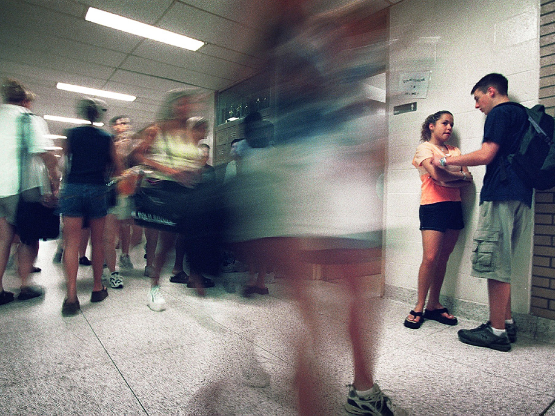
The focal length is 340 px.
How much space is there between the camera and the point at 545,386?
1.57m

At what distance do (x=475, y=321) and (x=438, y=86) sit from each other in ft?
6.20

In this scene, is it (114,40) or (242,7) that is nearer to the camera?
(242,7)

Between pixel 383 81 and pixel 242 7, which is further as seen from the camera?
pixel 242 7

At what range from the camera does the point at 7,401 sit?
141 cm

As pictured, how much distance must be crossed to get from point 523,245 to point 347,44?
6.85 ft

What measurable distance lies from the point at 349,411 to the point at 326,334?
87 centimetres

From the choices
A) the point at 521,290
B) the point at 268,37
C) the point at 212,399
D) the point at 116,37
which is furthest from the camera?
the point at 116,37

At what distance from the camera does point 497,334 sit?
1995 mm

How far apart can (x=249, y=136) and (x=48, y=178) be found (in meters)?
2.60

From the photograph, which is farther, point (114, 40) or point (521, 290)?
point (114, 40)

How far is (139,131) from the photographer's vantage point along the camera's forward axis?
207cm

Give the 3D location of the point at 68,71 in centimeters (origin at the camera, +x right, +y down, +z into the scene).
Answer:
(-354, -230, 585)

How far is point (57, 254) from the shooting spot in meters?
4.39

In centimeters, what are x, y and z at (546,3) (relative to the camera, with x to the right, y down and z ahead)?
(178, -135, 221)

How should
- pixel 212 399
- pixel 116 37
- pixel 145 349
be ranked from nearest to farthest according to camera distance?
pixel 212 399 → pixel 145 349 → pixel 116 37

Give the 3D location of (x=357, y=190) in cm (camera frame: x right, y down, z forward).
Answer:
(26, -6, 110)

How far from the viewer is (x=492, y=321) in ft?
6.67

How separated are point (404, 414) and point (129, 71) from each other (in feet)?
20.5

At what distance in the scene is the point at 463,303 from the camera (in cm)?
260

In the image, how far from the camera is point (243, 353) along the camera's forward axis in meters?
1.86

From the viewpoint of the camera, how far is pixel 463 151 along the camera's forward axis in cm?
266

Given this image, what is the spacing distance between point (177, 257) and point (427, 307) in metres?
2.38
